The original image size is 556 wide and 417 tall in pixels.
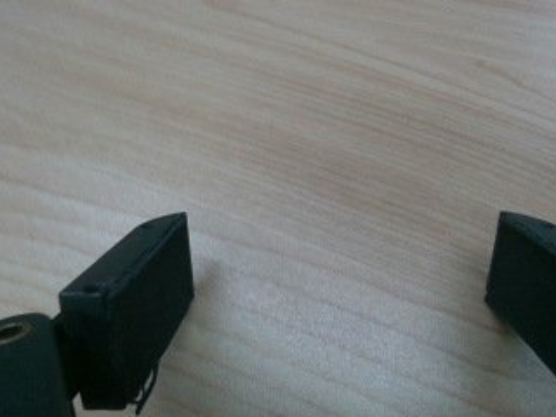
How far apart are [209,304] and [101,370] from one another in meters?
0.04

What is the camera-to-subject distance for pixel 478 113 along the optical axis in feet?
0.41

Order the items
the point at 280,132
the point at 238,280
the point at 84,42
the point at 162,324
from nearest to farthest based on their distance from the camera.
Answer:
the point at 162,324 < the point at 238,280 < the point at 280,132 < the point at 84,42

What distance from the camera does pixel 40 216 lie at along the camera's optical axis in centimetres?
12.0

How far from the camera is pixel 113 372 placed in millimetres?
65

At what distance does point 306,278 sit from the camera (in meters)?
0.10

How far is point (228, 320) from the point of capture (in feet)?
0.33

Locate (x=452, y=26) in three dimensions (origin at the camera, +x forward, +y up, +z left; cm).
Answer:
(14.9, 7.5, -7.2)

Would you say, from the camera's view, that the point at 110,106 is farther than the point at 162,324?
Yes

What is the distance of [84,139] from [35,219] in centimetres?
3.1

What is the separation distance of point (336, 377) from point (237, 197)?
0.06 meters

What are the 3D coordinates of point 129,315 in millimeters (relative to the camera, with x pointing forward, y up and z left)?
(67, -18, 25)

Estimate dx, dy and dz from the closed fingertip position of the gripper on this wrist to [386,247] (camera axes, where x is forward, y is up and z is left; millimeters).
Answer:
(-5, -3, -13)

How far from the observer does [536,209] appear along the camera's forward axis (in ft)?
0.35

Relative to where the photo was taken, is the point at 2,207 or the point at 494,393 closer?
the point at 494,393

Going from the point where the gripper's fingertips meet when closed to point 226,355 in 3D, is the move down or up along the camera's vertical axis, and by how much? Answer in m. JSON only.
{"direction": "down", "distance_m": 0.029}

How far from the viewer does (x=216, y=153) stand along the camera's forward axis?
126mm

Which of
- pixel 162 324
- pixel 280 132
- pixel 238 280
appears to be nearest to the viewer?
pixel 162 324

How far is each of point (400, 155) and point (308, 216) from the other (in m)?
0.04

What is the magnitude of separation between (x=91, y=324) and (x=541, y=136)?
13.9 centimetres

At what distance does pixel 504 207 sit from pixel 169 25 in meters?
0.15

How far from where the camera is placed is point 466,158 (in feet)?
0.39

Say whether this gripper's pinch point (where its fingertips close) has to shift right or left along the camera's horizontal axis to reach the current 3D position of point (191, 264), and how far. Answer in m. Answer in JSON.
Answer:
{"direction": "left", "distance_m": 0.041}

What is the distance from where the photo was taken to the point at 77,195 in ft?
0.40

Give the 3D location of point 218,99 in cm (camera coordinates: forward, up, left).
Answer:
(13.8, 3.9, 2.1)

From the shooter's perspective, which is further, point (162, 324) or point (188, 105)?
point (188, 105)

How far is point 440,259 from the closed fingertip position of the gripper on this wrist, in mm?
30
